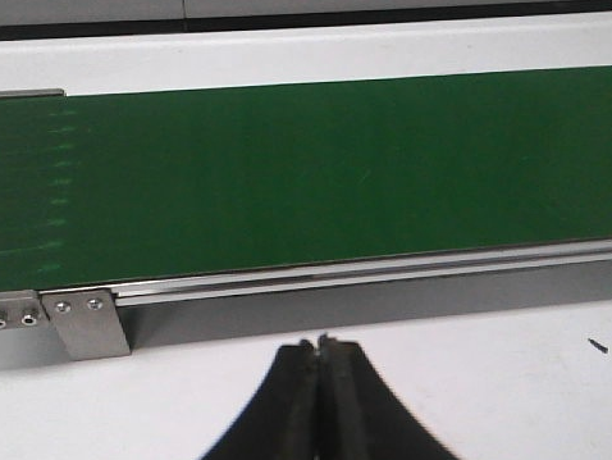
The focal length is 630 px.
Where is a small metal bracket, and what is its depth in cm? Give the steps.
Location: (85, 319)
Edges: (58, 332), (116, 313)
Apparent span = √((116 − 58)² + (332 − 313)²) = 61 px
True span ≈ 3.5 cm
Depth = focal length × true span / apparent span = 630 × 3.5 / 61 = 36.1 cm
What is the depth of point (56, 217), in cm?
34.8
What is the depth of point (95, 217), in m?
0.349
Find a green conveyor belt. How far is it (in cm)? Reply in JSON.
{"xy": [59, 191], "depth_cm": 35.9}
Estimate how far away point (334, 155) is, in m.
0.389
